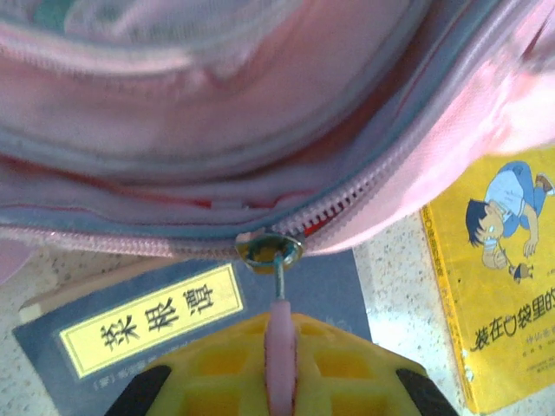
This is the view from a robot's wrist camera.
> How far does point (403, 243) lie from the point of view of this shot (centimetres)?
It's 25.4 cm away.
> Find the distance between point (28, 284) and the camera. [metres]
Looks like 0.186 m.
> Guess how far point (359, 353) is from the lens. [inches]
Somewhere near 2.7 in.
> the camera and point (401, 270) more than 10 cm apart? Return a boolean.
True
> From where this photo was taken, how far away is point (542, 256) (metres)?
It's roughly 0.271 m from the lens.
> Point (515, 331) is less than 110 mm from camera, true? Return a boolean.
False
